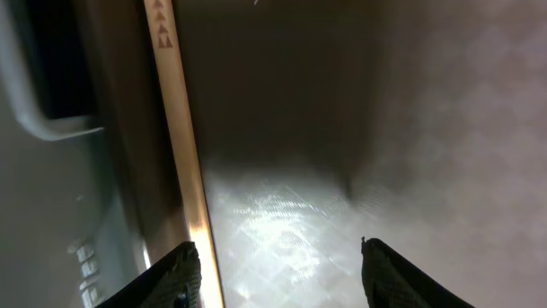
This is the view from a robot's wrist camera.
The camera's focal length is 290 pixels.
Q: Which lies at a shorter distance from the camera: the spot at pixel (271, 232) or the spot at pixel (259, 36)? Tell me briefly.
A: The spot at pixel (259, 36), it seems.
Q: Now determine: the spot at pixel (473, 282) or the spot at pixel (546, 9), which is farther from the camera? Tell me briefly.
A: The spot at pixel (473, 282).
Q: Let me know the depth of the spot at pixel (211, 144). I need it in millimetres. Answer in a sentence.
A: That's 105 millimetres.
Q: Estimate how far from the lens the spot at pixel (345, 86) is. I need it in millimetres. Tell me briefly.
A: Depth: 99 millimetres.
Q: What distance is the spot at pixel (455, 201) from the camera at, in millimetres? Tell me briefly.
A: About 115 millimetres.
